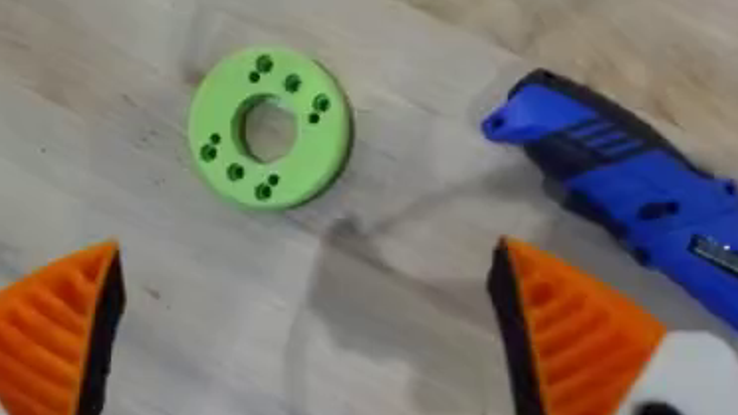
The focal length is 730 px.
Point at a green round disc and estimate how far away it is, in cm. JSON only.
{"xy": [256, 76], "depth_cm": 39.7}
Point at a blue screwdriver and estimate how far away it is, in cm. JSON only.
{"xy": [671, 211], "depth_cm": 33.4}
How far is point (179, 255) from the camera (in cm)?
43.1
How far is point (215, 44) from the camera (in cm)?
41.9
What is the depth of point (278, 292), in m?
0.419
